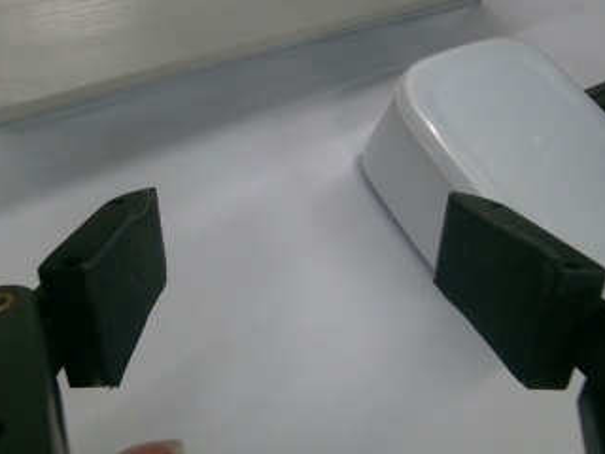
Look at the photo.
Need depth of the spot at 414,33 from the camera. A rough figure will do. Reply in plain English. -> That's 327 millimetres.
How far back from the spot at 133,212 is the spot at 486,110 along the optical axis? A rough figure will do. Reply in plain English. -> by 113 millimetres
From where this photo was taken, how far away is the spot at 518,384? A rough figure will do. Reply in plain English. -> Depth: 216 millimetres.
